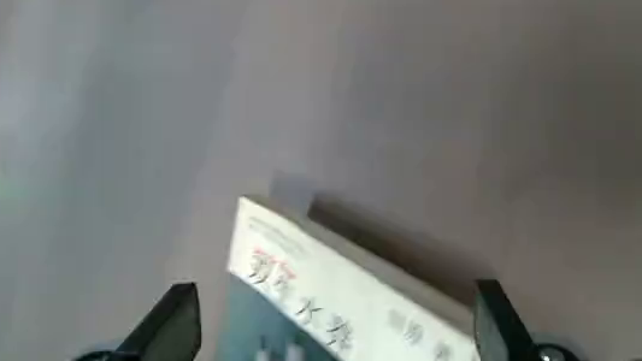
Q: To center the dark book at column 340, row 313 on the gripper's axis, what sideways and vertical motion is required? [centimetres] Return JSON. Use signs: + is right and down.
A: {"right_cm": -0.5, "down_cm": 4.8}
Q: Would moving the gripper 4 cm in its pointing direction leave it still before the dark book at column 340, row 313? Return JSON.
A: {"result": true}
